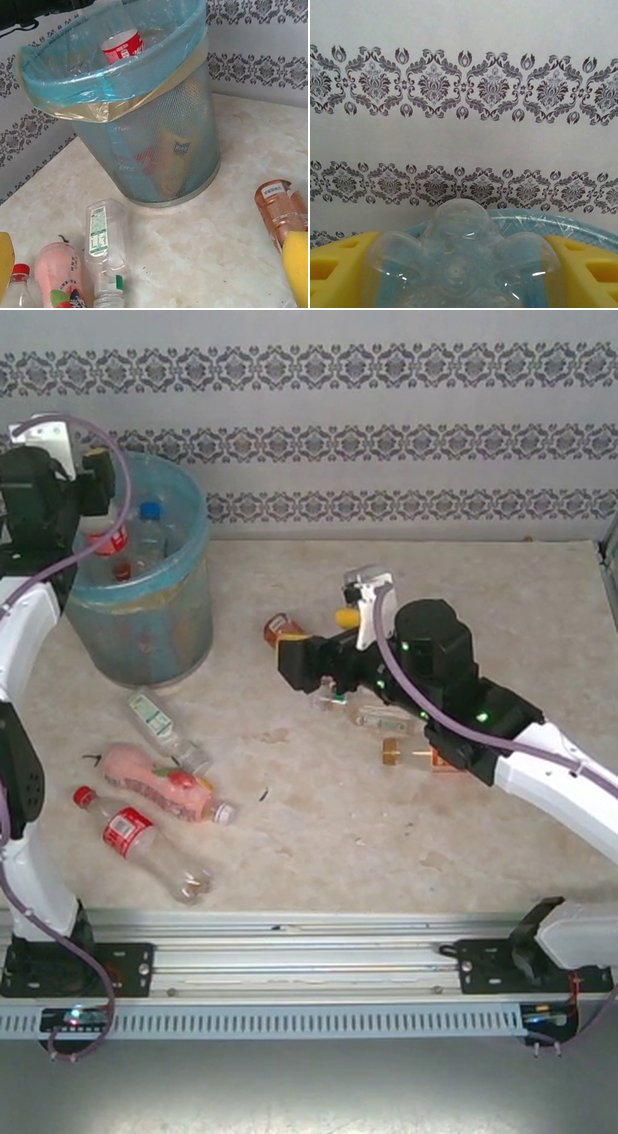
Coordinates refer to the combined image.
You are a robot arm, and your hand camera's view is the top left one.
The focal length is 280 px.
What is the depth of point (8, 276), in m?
0.092
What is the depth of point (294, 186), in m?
0.435
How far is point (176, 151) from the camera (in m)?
0.403
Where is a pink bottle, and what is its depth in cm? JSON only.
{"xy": [61, 283], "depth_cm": 37.8}
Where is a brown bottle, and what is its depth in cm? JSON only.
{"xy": [281, 208], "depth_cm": 35.4}
